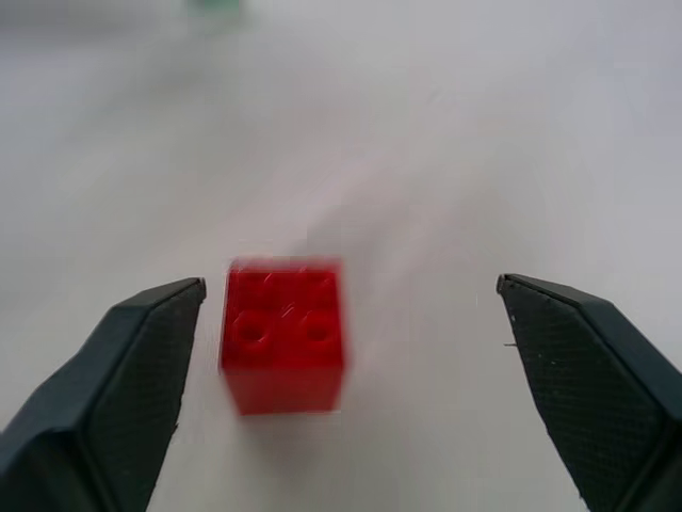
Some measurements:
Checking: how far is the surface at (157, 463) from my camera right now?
0.071 m from the camera.

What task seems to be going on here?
Apparently picking up or placing a block

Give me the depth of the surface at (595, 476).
Roughly 0.068 m.

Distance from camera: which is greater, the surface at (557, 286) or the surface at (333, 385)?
The surface at (333, 385) is further away.

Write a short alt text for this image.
A red toy brick on a white surface between two dark gripper fingers.

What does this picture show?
A wrist or gripper camera view shows a red studded block on a pale surface, with a dark gripper finger on each side and a blurry green object at the top edge.

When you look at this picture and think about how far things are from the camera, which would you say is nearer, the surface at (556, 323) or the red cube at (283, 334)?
The surface at (556, 323) is nearer.

